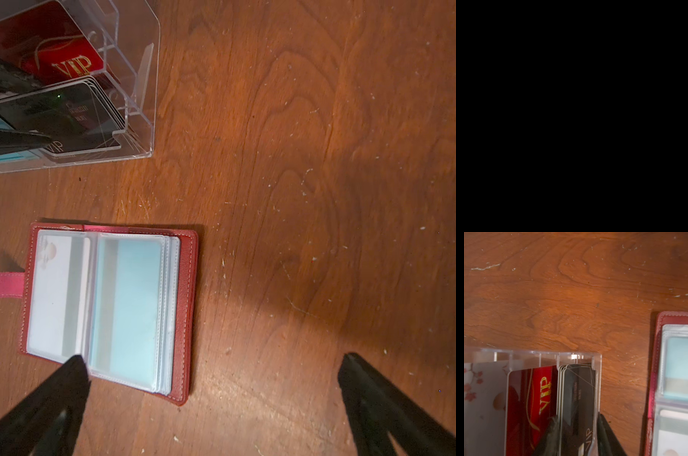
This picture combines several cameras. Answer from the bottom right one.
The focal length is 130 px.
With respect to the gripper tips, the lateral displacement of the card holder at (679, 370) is 9 cm right.
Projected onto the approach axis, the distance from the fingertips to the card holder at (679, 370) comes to 3 cm.
